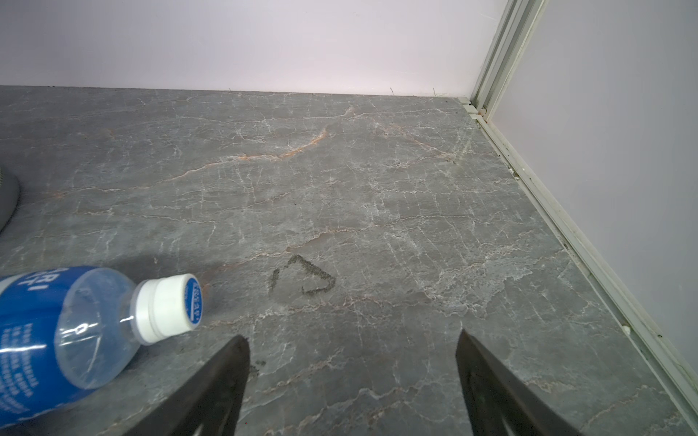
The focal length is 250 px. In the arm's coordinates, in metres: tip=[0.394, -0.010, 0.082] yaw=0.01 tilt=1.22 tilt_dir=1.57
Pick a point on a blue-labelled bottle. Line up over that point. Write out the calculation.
Blue-labelled bottle: pixel (78, 318)
Spot straight below the gripper: (346, 387)
Gap right in the image ≈ -0.127 m
Gap up in the image ≈ 0.017 m
Image right, in the arm's axes = (cos(yaw), sin(yaw)) = (cos(0.01), sin(0.01)) = (1.000, 0.010)
Image up, in the arm's axes = (-sin(yaw), cos(yaw)) = (-0.010, 1.000)
Move = gap right × image right + gap up × image up = -0.127 × (1.000, 0.010) + 0.017 × (-0.010, 1.000) = (-0.127, 0.016) m
Goal = tip + move = (0.394, -0.010) + (-0.127, 0.016) = (0.267, 0.006) m
Distance to move = √((-0.127)² + 0.016²) = 0.128 m
Lined up before the move (within 0.02 m)? 0.128 ≥ 0.02, so no
